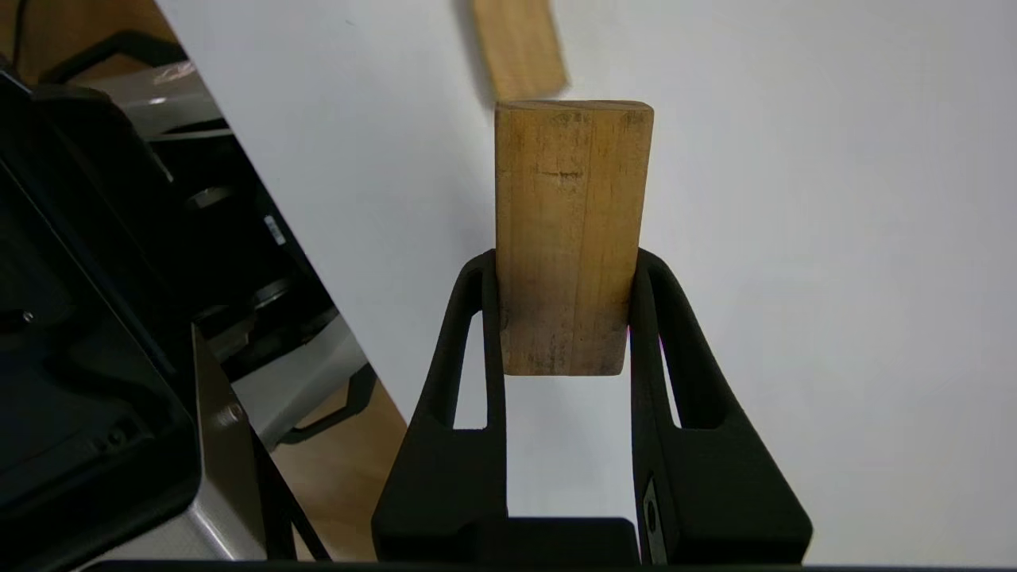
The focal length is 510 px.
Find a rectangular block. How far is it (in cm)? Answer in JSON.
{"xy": [570, 230], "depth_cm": 12.0}
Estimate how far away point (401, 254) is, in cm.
27.0
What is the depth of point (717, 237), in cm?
28.3
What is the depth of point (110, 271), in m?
0.218
